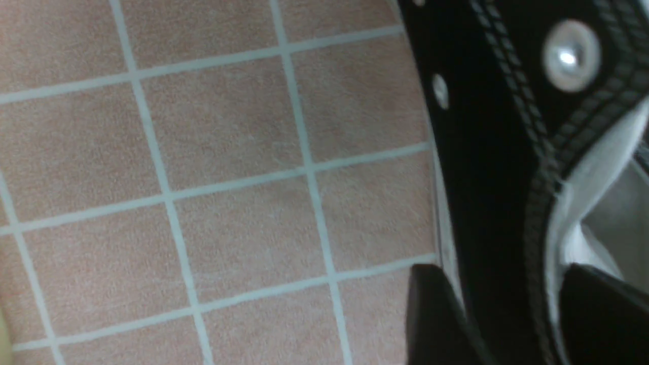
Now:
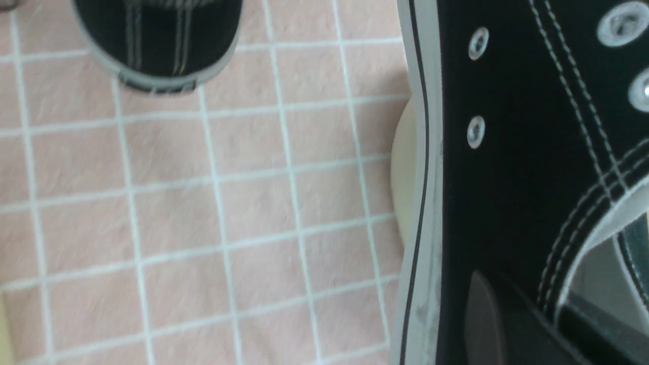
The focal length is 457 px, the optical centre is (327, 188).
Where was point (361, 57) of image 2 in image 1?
out of view
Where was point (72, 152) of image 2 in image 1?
out of view
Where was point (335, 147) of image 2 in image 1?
out of view
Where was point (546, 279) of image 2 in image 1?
on the gripper
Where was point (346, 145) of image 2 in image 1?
out of view
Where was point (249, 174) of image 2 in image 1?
out of view
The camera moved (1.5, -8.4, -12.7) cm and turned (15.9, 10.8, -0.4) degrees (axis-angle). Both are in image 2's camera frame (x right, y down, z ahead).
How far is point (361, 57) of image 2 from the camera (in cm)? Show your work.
In image 1: out of view, so can't triangulate
Depth by eye ~ 32.2 cm
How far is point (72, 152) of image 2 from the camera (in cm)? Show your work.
In image 1: out of view, so can't triangulate
Depth by eye ~ 26.1 cm
